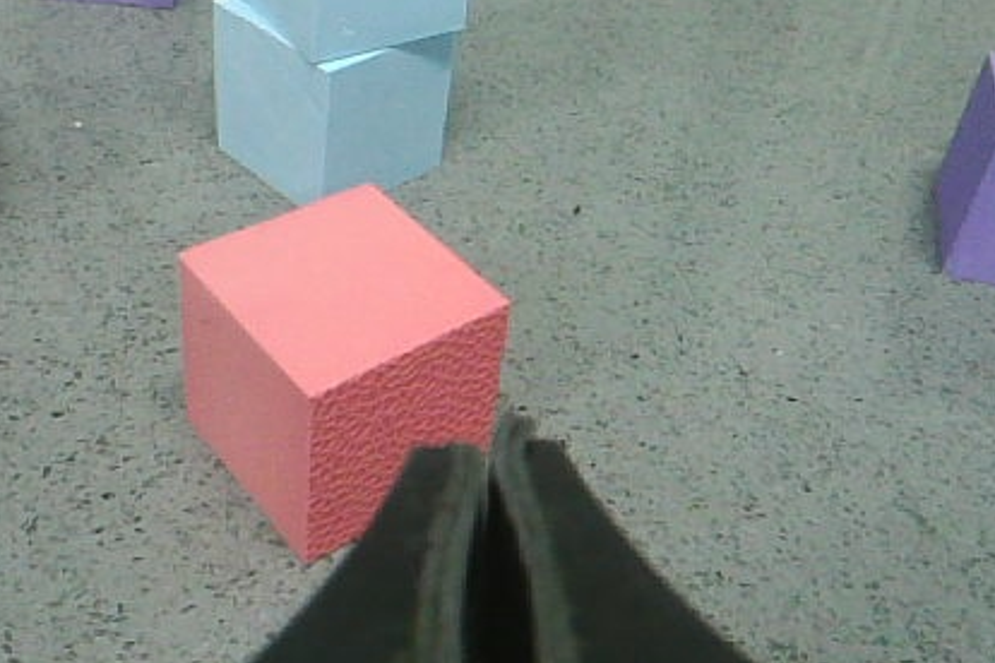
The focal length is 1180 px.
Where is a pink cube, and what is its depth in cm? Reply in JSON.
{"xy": [344, 342], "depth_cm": 27.6}
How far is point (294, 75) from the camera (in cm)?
38.9
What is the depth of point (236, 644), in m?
0.28
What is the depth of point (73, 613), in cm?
28.1
